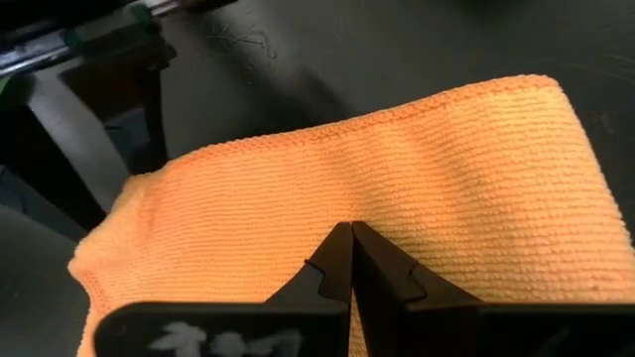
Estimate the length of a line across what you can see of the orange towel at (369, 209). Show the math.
Physical size ≈ 16.8 cm
Endpoints: (85, 239), (605, 185)
Apparent size = √((605 − 85)² + (239 − 185)²) = 523 px
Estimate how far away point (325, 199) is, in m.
0.105
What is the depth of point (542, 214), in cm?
7.8
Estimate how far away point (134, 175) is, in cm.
14.0
